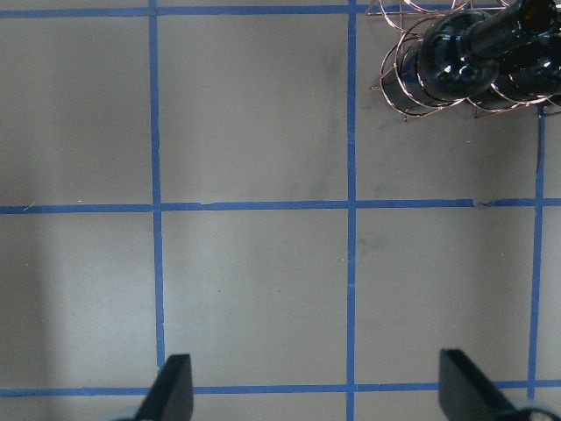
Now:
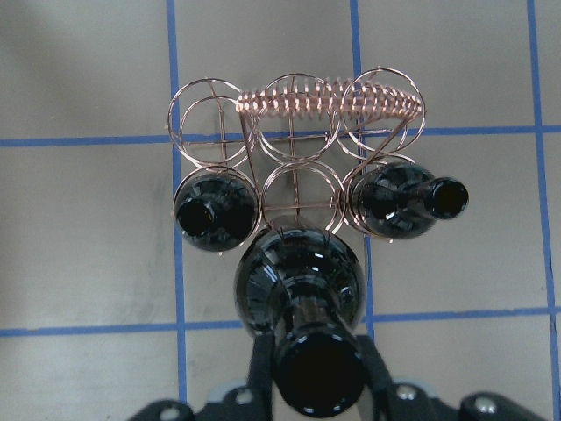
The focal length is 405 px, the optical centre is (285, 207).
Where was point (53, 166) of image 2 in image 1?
[225, 37]
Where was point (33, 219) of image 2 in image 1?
[206, 93]
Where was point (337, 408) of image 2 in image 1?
moved
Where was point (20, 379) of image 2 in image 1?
[195, 252]
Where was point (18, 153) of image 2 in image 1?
[189, 23]
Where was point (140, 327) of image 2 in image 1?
[312, 204]
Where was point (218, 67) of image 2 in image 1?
out of view
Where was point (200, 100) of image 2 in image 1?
out of view
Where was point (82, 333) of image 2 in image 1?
[256, 209]
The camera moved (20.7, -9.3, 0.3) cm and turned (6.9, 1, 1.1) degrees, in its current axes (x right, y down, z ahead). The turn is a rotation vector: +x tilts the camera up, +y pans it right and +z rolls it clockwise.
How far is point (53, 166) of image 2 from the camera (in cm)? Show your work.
Same point in image 1: (225, 37)
Lens distortion: small
Without the rotation = (225, 37) rotated by (-6.9, -1, -1.1) degrees = (218, 93)
Disparity in x = 218 - 53 = 165 px
Pixels from centre = 218 - 285 = -67 px
Depth = (focal length × move right - pixels from centre × move ahead) / disparity = (405 × 20.7 - (-67) × 0.3) / 165 = (8383.5 - (-20.1)) / 165 = 8403.6 / 165 = 50.9 cm
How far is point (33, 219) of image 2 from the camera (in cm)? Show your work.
Same point in image 1: (206, 93)
Lens distortion: small
Without the rotation = (206, 93) rotated by (-6.9, -1, -1.1) degrees = (199, 145)
Disparity in x = 199 - 33 = 166 px
Pixels from centre = 199 - 285 = -86 px
Depth = (focal length × move right - pixels from centre × move ahead) / disparity = (405 × 20.7 - (-86) × 0.3) / 166 = (8383.5 - (-25.8)) / 166 = 8409.3 / 166 = 50.7 cm
